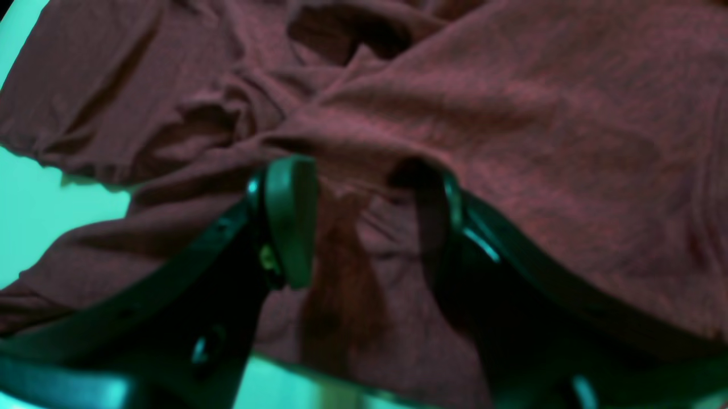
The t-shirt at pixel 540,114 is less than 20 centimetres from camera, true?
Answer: Yes
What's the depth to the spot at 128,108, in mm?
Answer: 169 millimetres
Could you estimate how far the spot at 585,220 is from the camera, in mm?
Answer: 95 millimetres
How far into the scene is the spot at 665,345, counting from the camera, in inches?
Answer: 2 inches
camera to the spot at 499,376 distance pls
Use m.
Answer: 0.08 metres
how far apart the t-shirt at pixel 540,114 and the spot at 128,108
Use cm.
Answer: 20 centimetres
